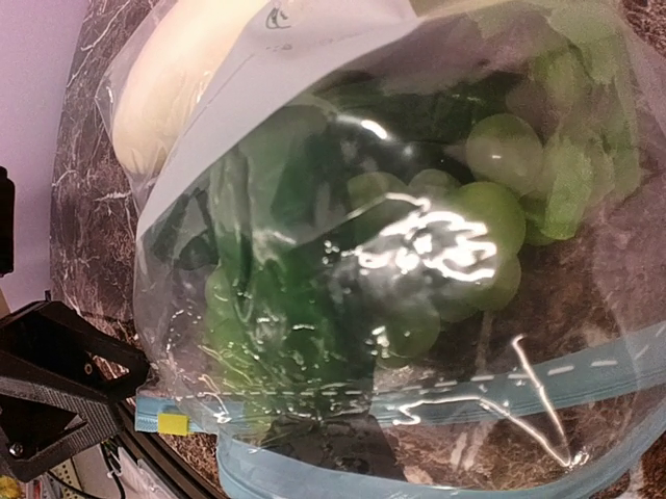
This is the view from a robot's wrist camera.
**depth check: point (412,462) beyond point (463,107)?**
yes

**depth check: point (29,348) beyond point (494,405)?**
yes

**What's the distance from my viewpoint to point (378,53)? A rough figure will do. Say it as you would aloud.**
eleven centimetres

